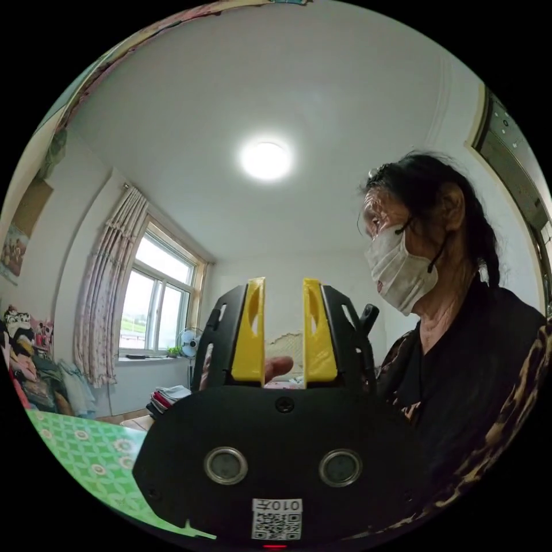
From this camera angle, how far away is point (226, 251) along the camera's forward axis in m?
3.811

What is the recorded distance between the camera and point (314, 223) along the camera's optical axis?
2.909 meters

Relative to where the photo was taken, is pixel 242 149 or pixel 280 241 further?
pixel 280 241

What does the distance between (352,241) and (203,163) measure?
3137mm

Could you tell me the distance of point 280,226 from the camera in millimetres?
3019

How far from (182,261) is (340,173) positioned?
12.787 feet

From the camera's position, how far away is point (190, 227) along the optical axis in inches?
118.69

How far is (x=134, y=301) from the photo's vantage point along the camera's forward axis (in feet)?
7.932

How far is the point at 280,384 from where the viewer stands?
2.565m

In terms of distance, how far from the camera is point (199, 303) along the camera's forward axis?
3.703 m

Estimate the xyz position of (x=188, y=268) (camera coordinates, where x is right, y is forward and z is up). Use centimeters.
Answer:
(-238.7, 389.8, 35.0)

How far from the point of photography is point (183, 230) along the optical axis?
10.125 ft

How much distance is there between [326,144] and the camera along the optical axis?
1540mm

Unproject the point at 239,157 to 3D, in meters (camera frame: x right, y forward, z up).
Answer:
(-0.523, 1.760, 1.652)

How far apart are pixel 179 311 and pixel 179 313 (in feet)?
0.140

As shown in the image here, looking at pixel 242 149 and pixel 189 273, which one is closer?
pixel 242 149

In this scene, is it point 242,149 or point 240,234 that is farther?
point 240,234

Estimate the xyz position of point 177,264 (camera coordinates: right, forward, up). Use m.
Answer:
(-2.498, 3.565, 0.414)

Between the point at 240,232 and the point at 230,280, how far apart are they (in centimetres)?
127.6

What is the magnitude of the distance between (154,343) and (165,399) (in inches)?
78.11

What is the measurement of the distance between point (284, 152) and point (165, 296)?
3612 mm

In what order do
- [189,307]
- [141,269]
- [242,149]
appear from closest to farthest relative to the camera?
[242,149]
[141,269]
[189,307]

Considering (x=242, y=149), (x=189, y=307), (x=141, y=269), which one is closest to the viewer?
(x=242, y=149)
